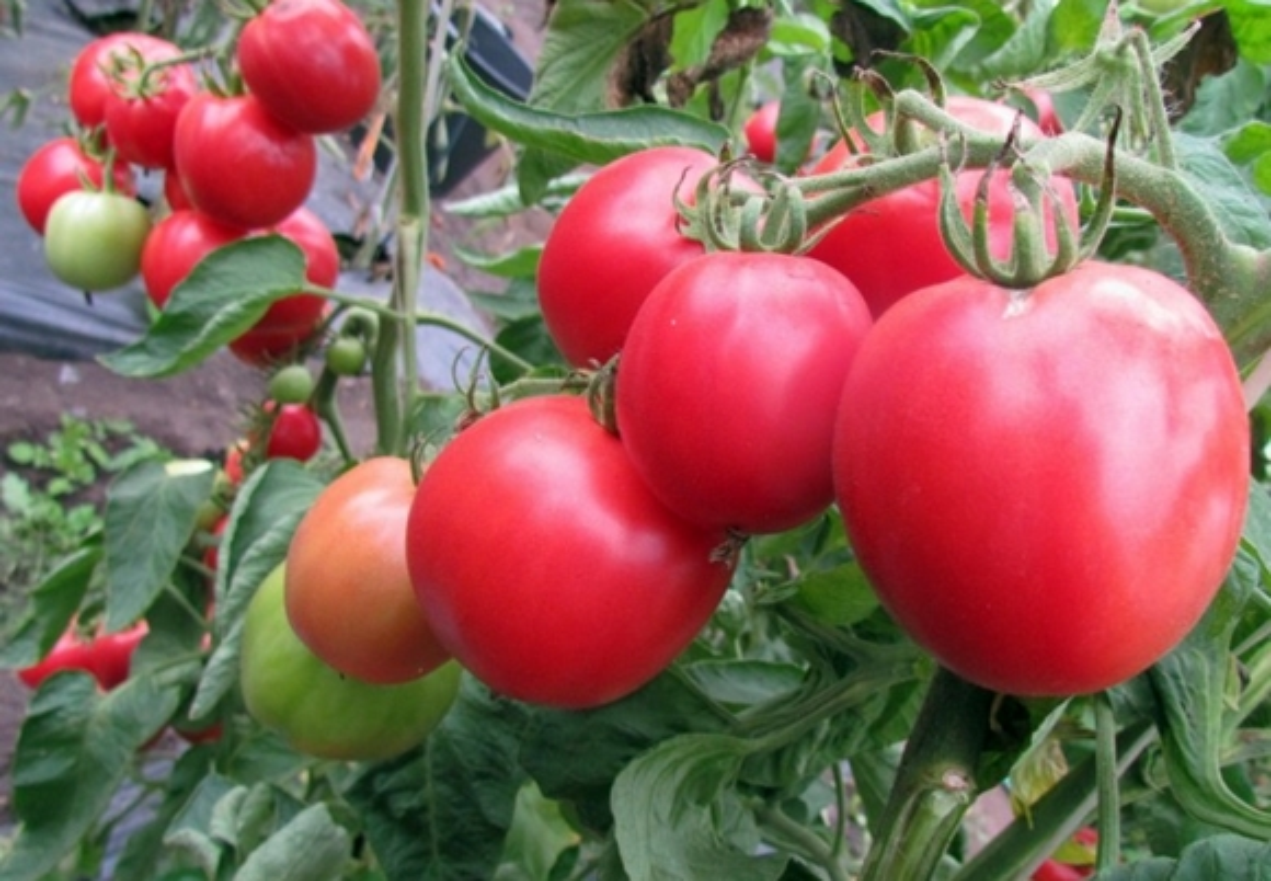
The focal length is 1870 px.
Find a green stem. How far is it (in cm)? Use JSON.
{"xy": [1107, 783], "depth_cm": 45.4}
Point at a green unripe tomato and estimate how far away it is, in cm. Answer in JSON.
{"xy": [331, 693], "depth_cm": 56.2}
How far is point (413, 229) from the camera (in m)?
0.70
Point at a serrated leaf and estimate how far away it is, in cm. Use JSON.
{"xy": [584, 126], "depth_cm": 50.0}
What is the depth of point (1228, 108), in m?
0.61
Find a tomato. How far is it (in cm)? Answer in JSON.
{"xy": [1046, 474], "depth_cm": 35.0}
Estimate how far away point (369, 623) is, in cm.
49.5
